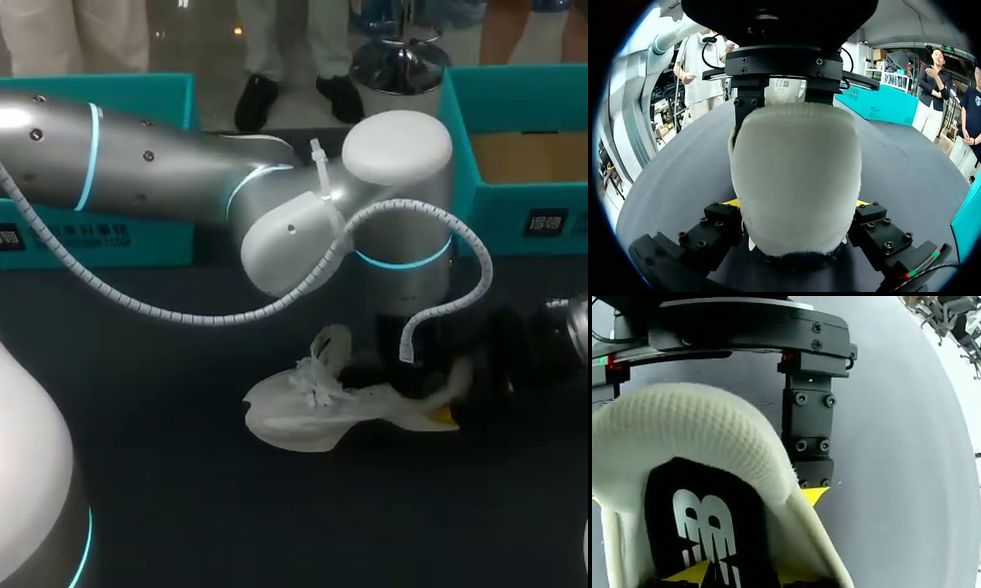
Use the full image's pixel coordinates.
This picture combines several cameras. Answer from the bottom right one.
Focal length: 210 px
Input: Tell me which of the black insole at x=704, y=525 and the surface at x=612, y=397 sits nearer to the lens.
A) the black insole at x=704, y=525
B) the surface at x=612, y=397
Output: B) the surface at x=612, y=397
Input: Depth estimate for the surface at x=815, y=507, please.
A) 154 millimetres
B) 91 millimetres
Output: A) 154 millimetres
Input: How far into the scene is the surface at x=819, y=483, counting from the camera?
A) 95 millimetres
B) 286 millimetres
C) 198 millimetres
D) 137 millimetres
Output: A) 95 millimetres
